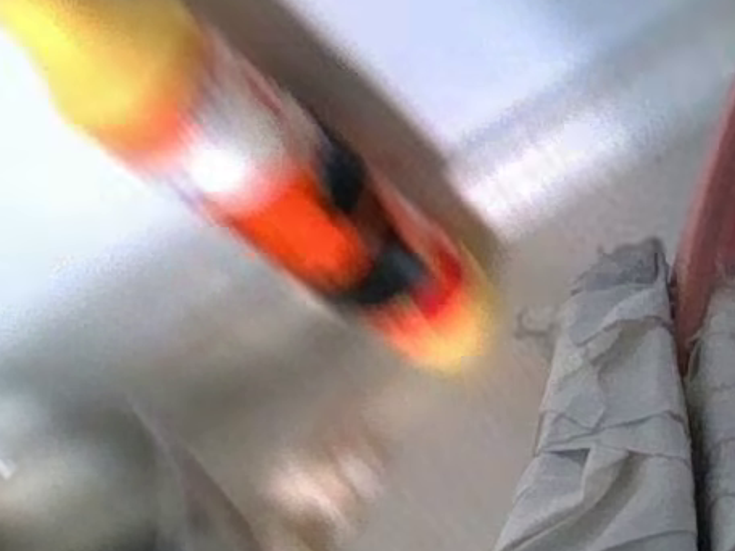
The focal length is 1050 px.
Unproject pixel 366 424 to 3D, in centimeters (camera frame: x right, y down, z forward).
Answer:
(0.1, 7.3, 52.2)

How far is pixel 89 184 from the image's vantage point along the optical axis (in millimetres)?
486

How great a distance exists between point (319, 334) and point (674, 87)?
0.222 m

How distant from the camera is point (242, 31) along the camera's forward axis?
436 millimetres

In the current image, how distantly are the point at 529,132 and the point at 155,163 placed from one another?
186 mm

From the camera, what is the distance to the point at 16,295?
21.06 inches

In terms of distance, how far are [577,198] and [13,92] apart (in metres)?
0.249

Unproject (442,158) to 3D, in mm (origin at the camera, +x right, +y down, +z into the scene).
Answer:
(36, -55, 501)

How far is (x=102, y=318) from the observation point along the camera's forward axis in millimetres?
554

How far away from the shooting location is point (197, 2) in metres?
0.424

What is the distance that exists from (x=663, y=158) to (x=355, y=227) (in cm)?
16.0

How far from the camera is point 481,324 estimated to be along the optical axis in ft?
1.663

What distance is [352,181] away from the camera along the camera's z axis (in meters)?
0.431

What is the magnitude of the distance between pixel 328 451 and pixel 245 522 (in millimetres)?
53

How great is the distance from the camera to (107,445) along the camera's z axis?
1.971 ft

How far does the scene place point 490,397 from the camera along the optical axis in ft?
1.598

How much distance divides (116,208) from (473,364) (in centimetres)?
17.5

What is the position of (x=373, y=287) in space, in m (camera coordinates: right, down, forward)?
(0.004, 0.005, 0.457)
